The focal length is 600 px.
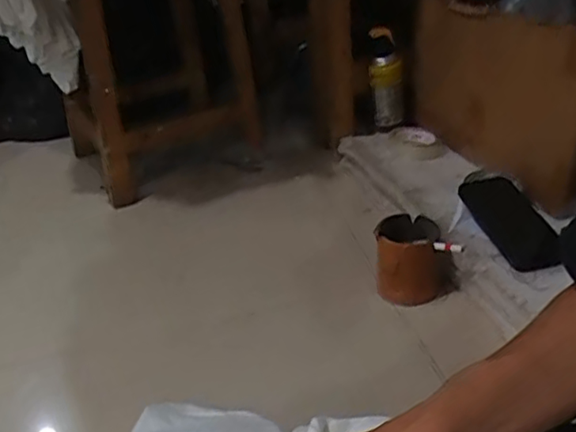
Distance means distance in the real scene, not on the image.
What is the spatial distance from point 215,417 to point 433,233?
0.366m

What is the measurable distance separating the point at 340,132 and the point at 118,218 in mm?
485

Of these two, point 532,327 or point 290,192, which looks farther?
point 290,192

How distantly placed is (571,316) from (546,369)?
1.91 inches

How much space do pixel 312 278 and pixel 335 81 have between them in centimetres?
52.0

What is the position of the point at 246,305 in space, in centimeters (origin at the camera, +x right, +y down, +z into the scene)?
(-5.9, 12.5, 84.4)

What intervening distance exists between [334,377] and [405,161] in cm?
45.0

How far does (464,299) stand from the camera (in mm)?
789

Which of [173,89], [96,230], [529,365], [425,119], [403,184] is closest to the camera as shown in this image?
[529,365]

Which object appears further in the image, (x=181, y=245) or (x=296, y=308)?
(x=181, y=245)

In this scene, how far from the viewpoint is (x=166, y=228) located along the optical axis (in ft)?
3.384

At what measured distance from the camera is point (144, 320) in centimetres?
81.3

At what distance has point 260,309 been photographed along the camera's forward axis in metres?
0.835

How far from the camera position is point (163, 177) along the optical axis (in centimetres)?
116.2

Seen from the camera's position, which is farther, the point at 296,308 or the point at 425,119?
the point at 425,119

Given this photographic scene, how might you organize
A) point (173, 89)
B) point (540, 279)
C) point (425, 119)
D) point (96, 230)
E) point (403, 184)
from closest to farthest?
point (540, 279), point (403, 184), point (96, 230), point (425, 119), point (173, 89)

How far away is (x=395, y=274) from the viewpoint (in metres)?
0.774

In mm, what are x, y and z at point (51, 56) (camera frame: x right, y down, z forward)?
(-435, -293, 1099)

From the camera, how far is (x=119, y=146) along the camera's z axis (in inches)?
41.70

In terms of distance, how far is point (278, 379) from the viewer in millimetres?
715

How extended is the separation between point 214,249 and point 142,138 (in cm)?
26.6

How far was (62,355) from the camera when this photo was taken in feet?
2.434

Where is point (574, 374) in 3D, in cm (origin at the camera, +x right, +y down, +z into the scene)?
(18.0, 10.0, 37.7)
